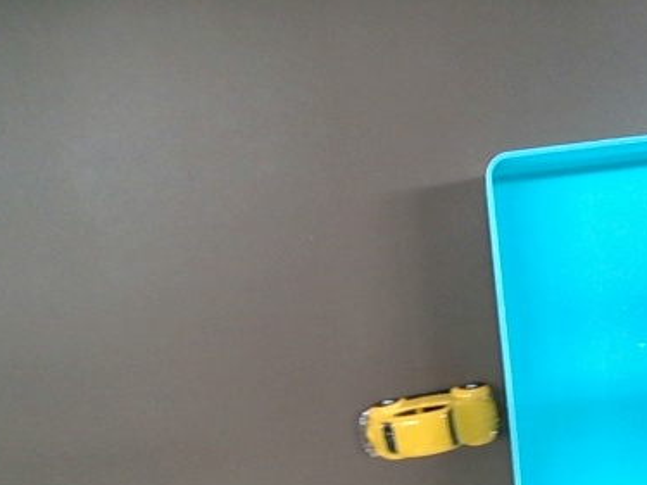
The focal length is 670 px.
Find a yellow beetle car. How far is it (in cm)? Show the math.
Pixel: (435, 423)
Endpoints: (424, 395), (435, 453)
Span in the image = √((435 - 424)² + (453 - 395)²) = 59 px
Physical span ≈ 4.6 cm
Depth = focal length · physical span / span in the image = 670 · 4.6 / 59 = 52.2 cm
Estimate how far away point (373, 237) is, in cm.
53.0
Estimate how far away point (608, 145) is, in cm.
41.5
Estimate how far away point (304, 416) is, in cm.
55.3
